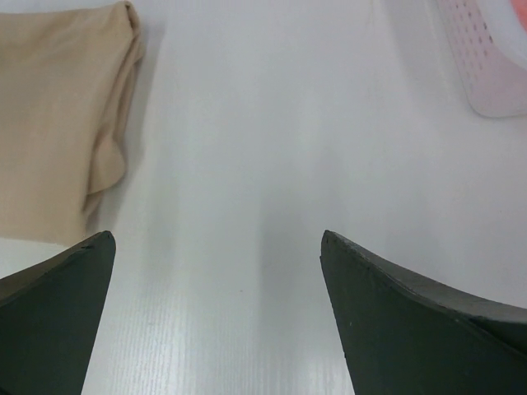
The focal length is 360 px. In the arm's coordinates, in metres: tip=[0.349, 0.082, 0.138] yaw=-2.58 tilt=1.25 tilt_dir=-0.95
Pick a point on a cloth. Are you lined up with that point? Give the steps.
Cloth: at (2, 169)
Where the gripper would land if lowered vertically: (251, 280)
Gap right in the picture ~ -0.220 m
Gap up in the picture ~ 0.103 m
Picture right, in the arm's axes = (cos(yaw), sin(yaw)) = (cos(-2.58), sin(-2.58)) = (-0.846, -0.533)
Picture up, in the arm's axes = (-sin(yaw), cos(yaw)) = (0.533, -0.846)
Move = gap right * picture right + gap up * picture up = -0.220 * (-0.846, -0.533) + 0.103 * (0.533, -0.846) = (0.241, 0.030) m
Goal = tip + move = (0.349, 0.082) + (0.241, 0.030) = (0.590, 0.112) m
Distance to move = sqrt(0.241**2 + 0.030**2) = 0.243 m
Lined up (within 0.02 m)? 0.243 >= 0.02, so no
